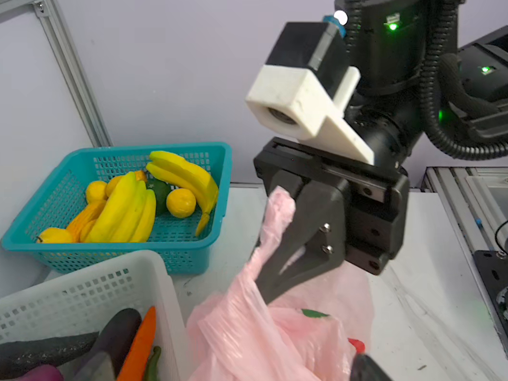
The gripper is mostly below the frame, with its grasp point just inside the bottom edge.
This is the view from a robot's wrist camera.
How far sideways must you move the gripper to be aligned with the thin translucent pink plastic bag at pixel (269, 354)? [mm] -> right: 21 mm
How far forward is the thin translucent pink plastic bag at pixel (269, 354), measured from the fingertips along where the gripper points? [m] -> 0.062 m
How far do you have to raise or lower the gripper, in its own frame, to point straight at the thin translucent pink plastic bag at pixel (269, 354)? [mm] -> down: 72 mm
